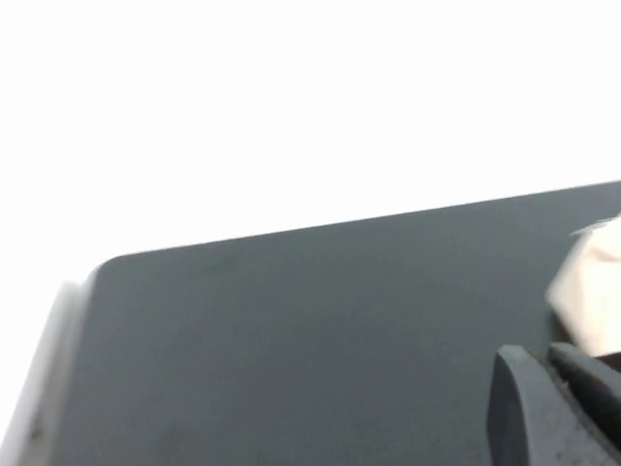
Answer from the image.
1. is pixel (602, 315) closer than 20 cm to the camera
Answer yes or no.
no
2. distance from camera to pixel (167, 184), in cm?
about 54.7 cm
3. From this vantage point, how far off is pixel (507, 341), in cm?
about 42.1 cm
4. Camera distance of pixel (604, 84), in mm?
about 577 mm
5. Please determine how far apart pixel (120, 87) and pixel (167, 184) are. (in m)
about 0.094 m
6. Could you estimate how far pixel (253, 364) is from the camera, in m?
about 0.413 m
